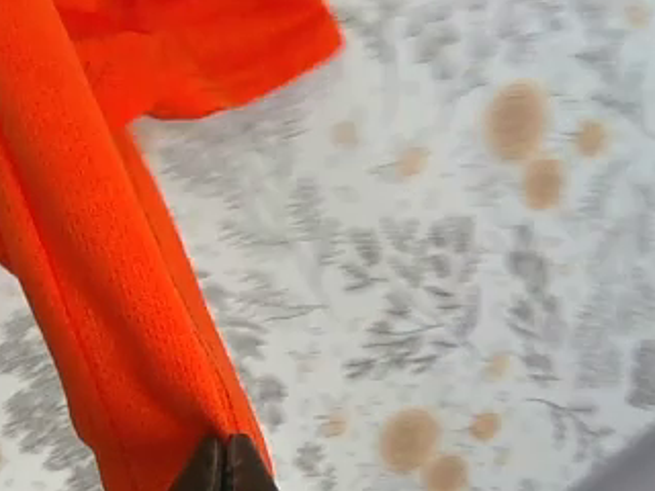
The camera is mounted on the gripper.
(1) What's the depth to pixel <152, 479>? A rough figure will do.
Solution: Approx. 14 centimetres.
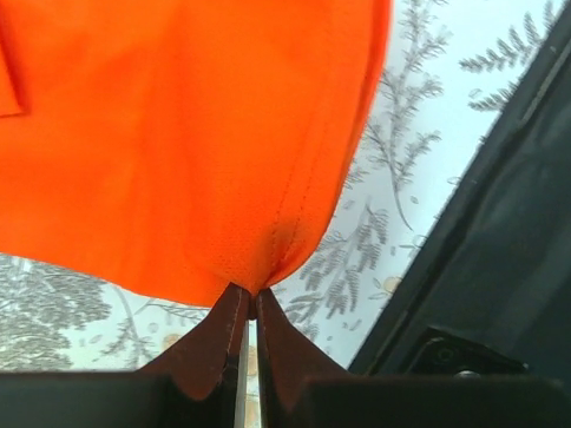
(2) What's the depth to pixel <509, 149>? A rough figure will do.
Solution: Approx. 24 centimetres.
